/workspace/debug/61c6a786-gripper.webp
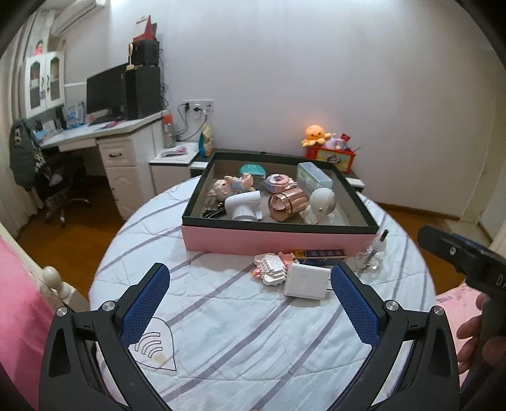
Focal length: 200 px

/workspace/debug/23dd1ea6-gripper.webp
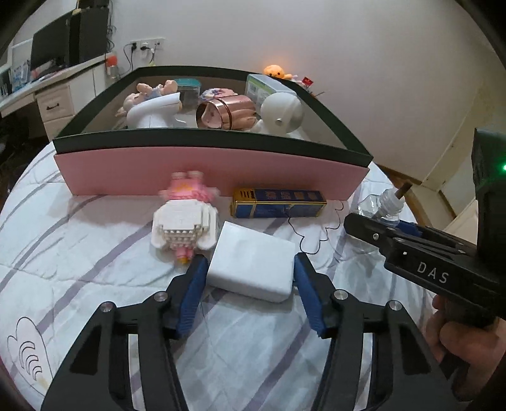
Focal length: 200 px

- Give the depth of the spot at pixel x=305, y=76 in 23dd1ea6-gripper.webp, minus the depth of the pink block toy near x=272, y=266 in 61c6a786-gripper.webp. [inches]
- 35.3 in
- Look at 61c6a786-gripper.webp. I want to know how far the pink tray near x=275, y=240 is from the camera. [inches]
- 9.9 in
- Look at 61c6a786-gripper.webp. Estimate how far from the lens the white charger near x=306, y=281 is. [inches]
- 8.2 in
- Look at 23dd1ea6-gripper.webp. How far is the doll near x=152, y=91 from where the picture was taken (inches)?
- 6.6 in
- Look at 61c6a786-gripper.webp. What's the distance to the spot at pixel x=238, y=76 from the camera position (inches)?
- 45.9 in
